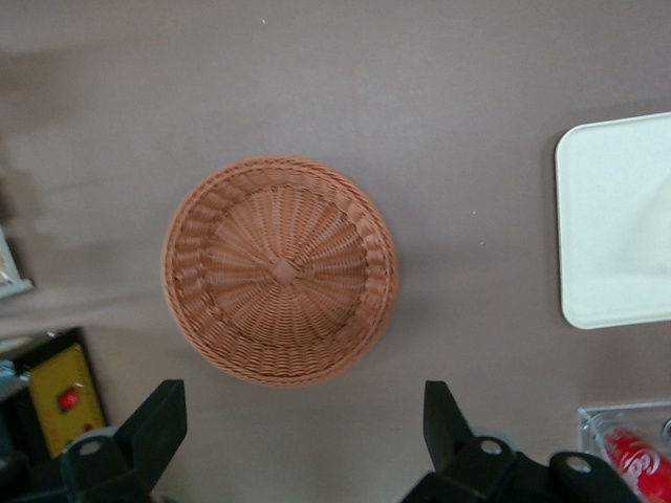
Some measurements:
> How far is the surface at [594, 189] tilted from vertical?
90°
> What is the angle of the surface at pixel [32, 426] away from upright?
1°
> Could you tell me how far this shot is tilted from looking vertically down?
10°
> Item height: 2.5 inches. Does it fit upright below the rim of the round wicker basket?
Nope
